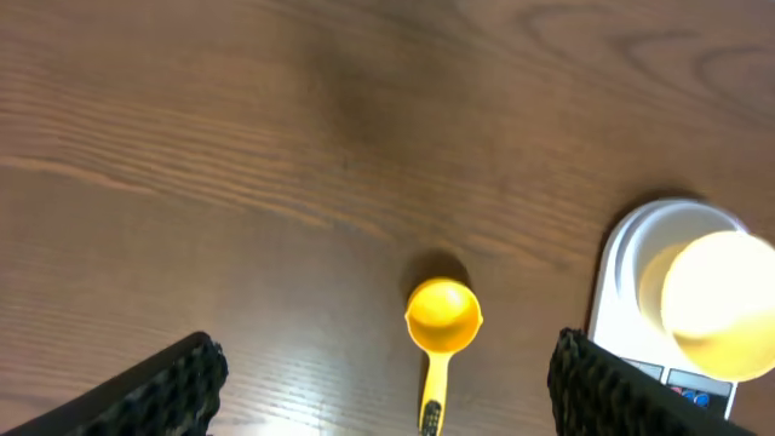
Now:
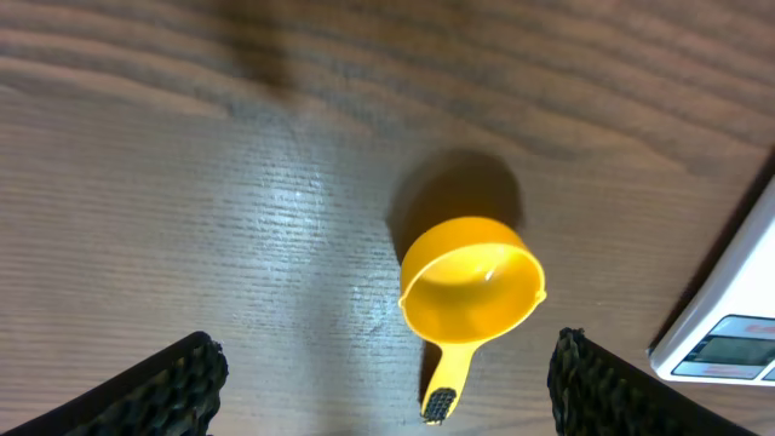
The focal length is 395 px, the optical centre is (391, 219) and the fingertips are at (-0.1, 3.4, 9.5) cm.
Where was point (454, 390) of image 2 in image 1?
[439, 403]
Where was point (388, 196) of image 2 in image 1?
[399, 271]
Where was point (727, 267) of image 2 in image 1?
[591, 321]
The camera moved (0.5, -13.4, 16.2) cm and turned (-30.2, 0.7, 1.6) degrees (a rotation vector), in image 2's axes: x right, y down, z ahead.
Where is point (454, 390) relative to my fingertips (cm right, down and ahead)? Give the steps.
Match in image 1: (439, 403)
Lens distortion: small
Without the rotation = (439, 403) rotated by (30.2, -0.7, -1.6) degrees = (432, 182)
Disparity in y = 182 - 390 = -208 px
Pixels from centre = 182 - 219 = -37 px
Depth = (focal length * move down - pixels from centre * move ahead) / disparity = (395 * (-13.4) - (-37) * 16.2) / (-208) = (-5293 - (-599.4)) / (-208) = -4693.6 / (-208) = 22.6 cm
Right of the camera = (x - centre x) * depth / focal length = (454 - 391) * 22.6 / 395 = 3.6 cm
Down from the camera = (y - centre y) * depth / focal length = (390 - 219) * 22.6 / 395 = 9.8 cm
From the fingertips = (right, down, depth) - fingertips = (3.6, 9.8, 22.6) - (-0.1, 3.4, 9.5) = (3.7, 6.4, 13.1) cm
Would closing now pinch that exact spot? no
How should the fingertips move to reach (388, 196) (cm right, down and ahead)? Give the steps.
Match in image 1: (399, 271)
Lens distortion: small
Without the rotation = (399, 271) rotated by (30.2, -0.7, -1.6) degrees = (393, 54)
Disparity in y = 54 - 196 = -142 px
Pixels from centre = 54 - 219 = -165 px
Depth = (focal length * move down - pixels from centre * move ahead) / disparity = (395 * (-13.4) - (-165) * 16.2) / (-142) = (-5293 - (-2673)) / (-142) = -2620 / (-142) = 18.5 cm
Right of the camera = (x - centre x) * depth / focal length = (388 - 391) * 18.5 / 395 = -0.1 cm
Down from the camera = (y - centre y) * depth / focal length = (196 - 219) * 18.5 / 395 = -1.1 cm
From the fingertips = (right, down, depth) - fingertips = (-0.1, -1.1, 18.5) - (-0.1, 3.4, 9.5) = (0.0, -4.5, 9.0) cm
Would closing now pinch that exact spot? no
